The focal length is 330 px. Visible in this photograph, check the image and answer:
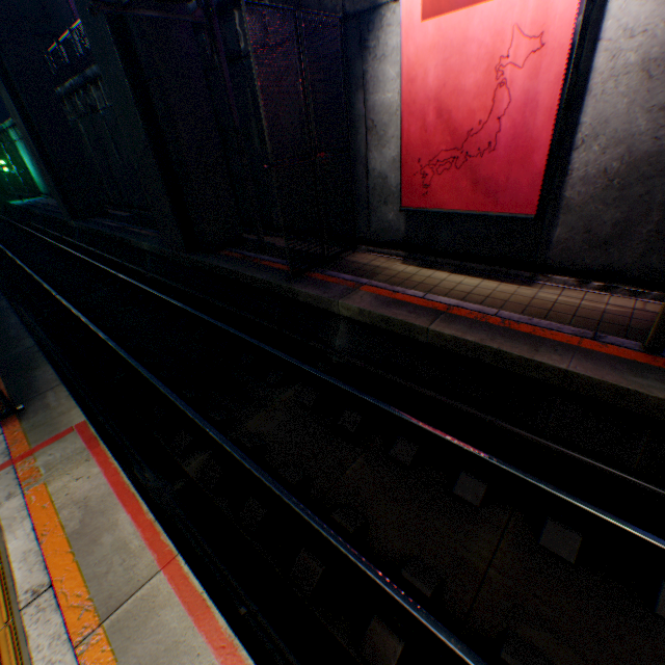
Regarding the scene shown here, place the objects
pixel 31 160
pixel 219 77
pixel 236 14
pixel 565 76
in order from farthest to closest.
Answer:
pixel 31 160
pixel 219 77
pixel 236 14
pixel 565 76

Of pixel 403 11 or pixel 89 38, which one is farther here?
pixel 89 38

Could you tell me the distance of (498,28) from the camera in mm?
4891

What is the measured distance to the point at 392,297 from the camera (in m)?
6.68

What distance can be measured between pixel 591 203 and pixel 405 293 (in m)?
3.40

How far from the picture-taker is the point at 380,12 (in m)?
6.39

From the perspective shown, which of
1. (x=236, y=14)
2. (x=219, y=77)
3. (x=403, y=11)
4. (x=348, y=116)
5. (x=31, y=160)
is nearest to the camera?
(x=403, y=11)

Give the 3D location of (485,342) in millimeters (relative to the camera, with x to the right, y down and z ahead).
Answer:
(2344, 151, 5086)

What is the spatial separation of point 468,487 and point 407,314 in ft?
9.66

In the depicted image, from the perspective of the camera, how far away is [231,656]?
231 cm

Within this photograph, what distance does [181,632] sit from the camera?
96.7 inches

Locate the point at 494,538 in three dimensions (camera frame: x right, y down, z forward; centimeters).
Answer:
(189, 241, 388)

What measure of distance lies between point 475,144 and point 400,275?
2802mm

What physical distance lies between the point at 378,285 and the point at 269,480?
449cm

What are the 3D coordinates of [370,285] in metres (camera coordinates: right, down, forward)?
(0.83, -1.03, 7.28)

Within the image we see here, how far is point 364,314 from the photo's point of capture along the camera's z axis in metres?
6.50

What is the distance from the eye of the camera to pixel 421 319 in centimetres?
585

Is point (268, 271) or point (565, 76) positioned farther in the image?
point (268, 271)

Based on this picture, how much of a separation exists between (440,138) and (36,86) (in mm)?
20800

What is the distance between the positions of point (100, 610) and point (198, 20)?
1013cm

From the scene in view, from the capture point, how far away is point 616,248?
5.67m

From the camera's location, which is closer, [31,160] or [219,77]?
[219,77]

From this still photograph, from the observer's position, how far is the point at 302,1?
7262 mm
